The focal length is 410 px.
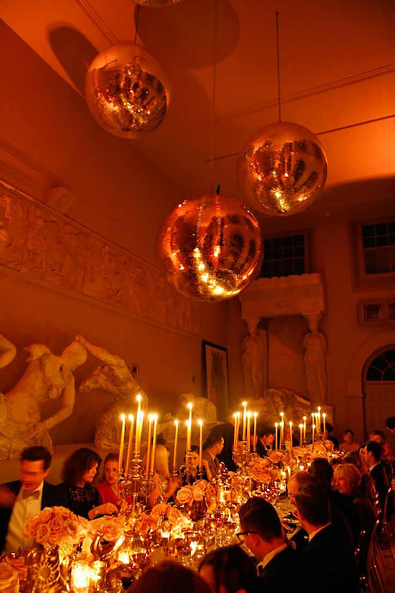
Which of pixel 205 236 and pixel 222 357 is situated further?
pixel 222 357

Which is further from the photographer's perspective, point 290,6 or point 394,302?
point 394,302

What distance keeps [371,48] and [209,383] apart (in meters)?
7.45

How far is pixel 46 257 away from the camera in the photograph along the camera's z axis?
575 centimetres

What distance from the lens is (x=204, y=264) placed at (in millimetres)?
2375

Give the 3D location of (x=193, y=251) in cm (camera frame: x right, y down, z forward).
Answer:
(-2, -26, 237)

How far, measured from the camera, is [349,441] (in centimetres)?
849

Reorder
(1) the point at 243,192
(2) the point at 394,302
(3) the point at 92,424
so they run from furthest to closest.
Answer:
1. (2) the point at 394,302
2. (3) the point at 92,424
3. (1) the point at 243,192

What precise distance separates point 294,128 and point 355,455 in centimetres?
455

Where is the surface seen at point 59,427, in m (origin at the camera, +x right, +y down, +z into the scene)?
(-1.96, 1.86, 5.78)

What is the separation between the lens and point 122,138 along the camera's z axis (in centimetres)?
781

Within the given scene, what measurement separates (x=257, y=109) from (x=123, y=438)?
6.55 m

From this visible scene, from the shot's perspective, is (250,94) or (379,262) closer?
(250,94)

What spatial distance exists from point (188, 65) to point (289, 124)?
13.4ft

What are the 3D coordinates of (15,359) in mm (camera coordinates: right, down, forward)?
(-2320, 803, 5195)

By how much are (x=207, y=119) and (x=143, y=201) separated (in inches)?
80.5

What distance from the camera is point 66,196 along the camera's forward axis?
6.03 metres

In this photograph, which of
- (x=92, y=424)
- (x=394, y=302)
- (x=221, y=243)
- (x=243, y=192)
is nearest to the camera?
(x=221, y=243)

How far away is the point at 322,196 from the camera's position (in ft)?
34.9

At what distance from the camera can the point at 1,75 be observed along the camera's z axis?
17.7ft

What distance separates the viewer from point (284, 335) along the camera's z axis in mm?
11500

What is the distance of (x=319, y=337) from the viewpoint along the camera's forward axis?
35.0 feet

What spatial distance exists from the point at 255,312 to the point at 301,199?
331 inches
